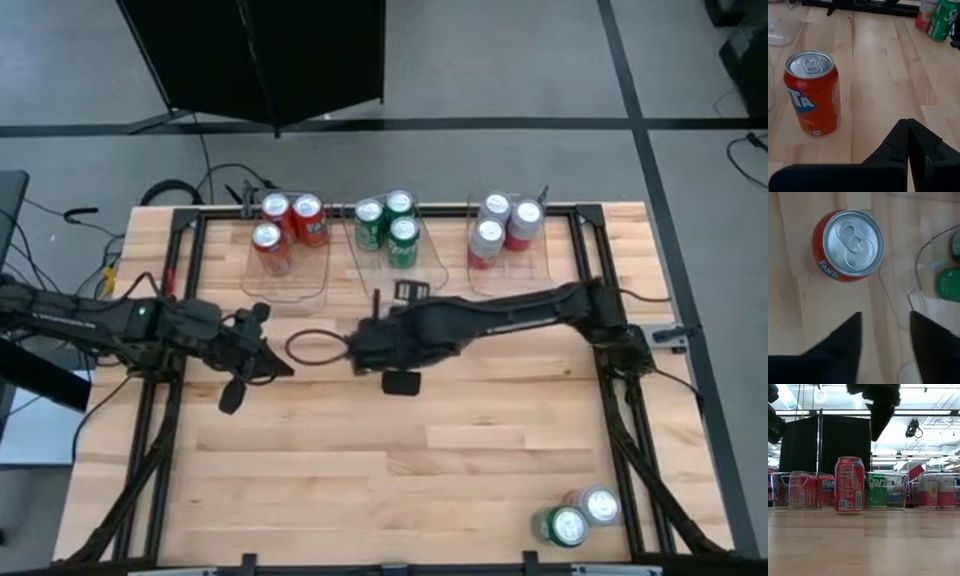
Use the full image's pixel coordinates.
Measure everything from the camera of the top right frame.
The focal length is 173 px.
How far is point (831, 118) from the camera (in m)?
0.256
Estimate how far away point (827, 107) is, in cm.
23.6
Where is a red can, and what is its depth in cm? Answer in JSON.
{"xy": [813, 93], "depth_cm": 20.8}
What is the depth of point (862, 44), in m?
0.480
